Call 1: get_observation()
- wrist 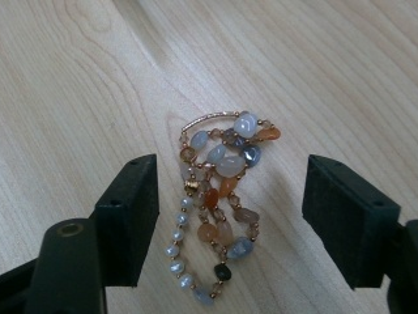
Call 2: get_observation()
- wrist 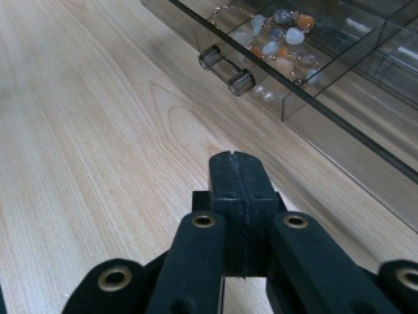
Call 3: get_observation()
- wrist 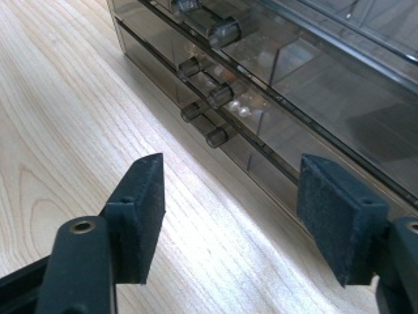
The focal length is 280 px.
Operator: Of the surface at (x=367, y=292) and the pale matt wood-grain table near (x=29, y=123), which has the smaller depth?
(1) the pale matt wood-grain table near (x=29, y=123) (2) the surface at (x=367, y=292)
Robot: 2
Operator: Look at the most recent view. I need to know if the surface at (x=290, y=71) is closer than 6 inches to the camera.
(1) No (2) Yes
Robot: 2
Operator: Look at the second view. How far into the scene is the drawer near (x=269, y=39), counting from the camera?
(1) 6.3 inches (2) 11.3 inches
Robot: 1
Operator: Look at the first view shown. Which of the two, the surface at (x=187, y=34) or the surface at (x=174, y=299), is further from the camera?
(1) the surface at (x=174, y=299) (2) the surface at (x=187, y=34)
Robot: 2
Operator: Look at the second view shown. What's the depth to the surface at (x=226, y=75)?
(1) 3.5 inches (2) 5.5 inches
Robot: 2
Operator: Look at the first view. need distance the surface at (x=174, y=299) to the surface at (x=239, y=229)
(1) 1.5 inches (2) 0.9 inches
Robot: 1
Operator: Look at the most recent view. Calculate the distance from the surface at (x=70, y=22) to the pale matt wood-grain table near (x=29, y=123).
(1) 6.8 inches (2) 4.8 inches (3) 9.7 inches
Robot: 2
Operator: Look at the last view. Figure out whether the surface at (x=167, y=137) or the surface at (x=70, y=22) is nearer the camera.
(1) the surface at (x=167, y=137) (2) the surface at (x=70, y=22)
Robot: 1
